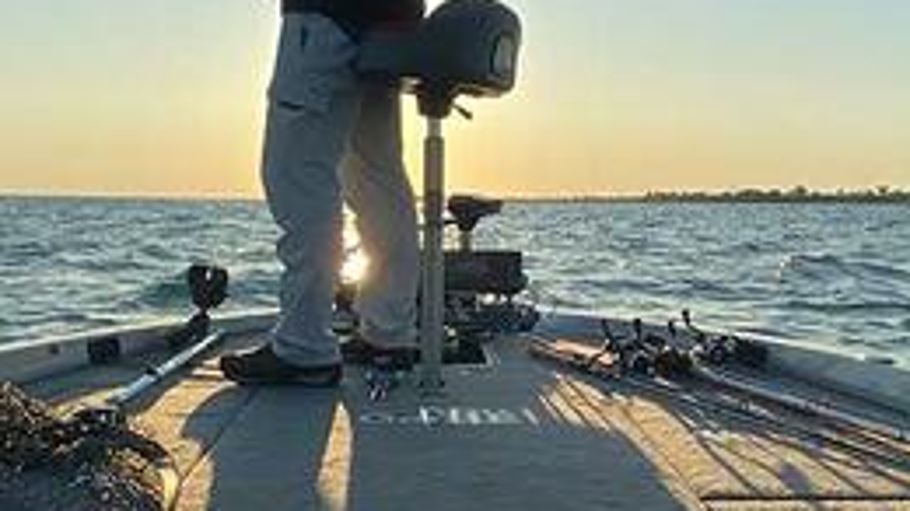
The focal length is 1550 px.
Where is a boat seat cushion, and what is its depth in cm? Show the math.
Pixel: (449, 50)
Edge pixels: (358, 64), (523, 36)
Size in the image = √((523 - 358)² + (64 - 36)²) = 167 px
Real size ≈ 36.6 cm
Depth = focal length · real size / size in the image = 1550 · 36.6 / 167 = 339.7 cm
